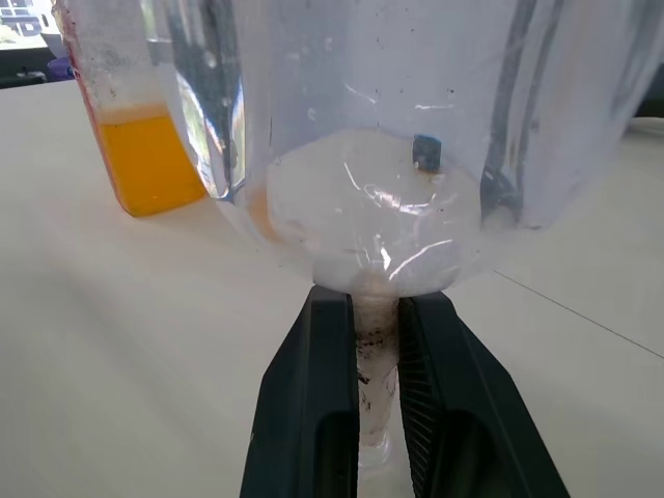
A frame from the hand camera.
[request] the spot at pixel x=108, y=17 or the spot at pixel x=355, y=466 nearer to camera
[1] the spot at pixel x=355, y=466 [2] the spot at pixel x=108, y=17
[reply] [1]
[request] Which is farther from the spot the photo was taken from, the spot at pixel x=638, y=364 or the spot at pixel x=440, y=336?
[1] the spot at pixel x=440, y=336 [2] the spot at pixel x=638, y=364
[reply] [2]
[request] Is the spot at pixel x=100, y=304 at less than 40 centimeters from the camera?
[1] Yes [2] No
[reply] [1]
